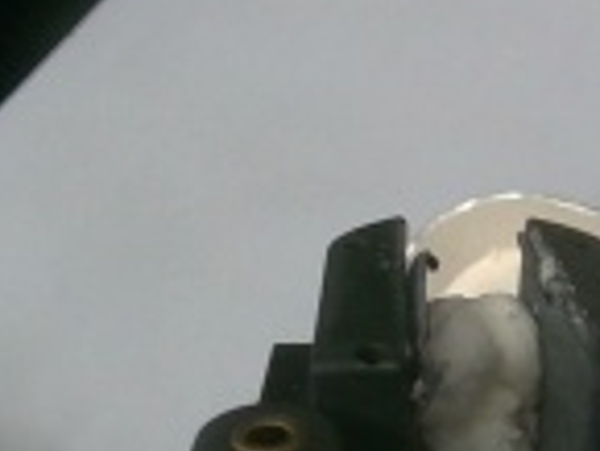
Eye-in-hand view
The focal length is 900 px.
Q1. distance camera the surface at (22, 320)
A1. 14.6 inches, roughly.

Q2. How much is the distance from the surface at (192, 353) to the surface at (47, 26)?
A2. Best guess: 16.9 inches.

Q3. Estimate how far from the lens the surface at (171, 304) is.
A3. It's about 13.0 inches away.

